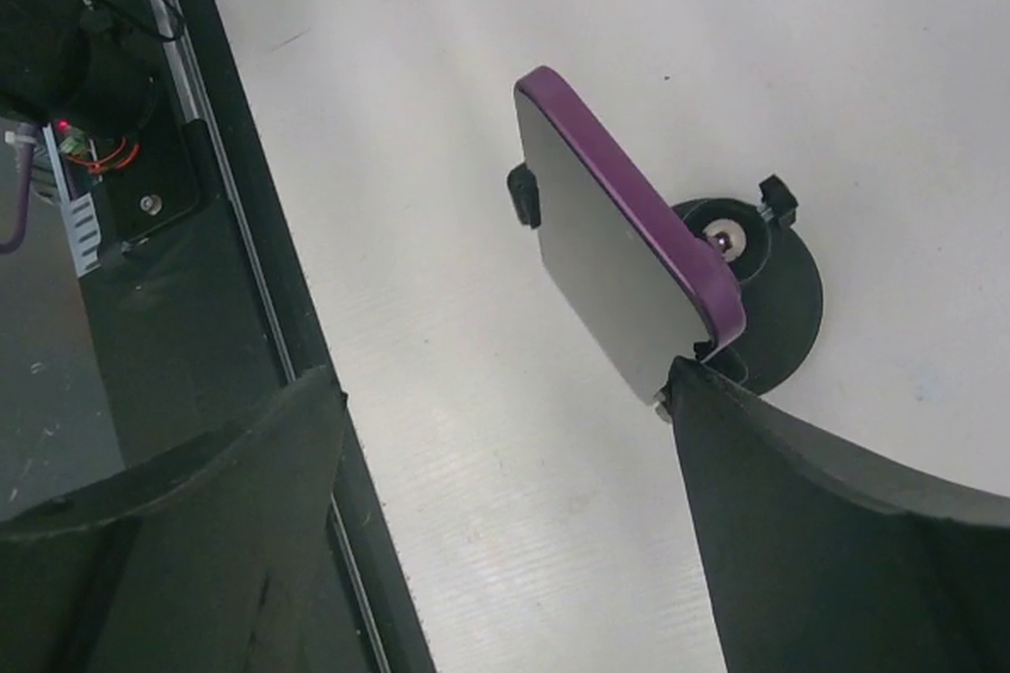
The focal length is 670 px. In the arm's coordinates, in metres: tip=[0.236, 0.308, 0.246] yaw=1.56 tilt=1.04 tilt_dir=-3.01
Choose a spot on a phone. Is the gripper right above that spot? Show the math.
Phone: at (655, 293)
Where the gripper would land: (606, 388)
Error right in the image ≈ 0.034 m
Error up in the image ≈ 0.018 m
Image right, in the arm's axes = (cos(yaw), sin(yaw)) = (cos(1.56), sin(1.56)) = (0.011, 1.000)
Image up, in the arm's axes = (-sin(yaw), cos(yaw)) = (-1.000, 0.011)
Move = error right × image right + error up × image up = 0.034 × (0.011, 1.000) + 0.018 × (-1.000, 0.011) = (-0.018, 0.034) m
Goal = tip + move = (0.236, 0.308) + (-0.018, 0.034) = (0.218, 0.342) m
Distance to move = √((-0.018)² + 0.034²) = 0.038 m
Lined up (within 0.02 m)? 0.038 ≥ 0.02, so no
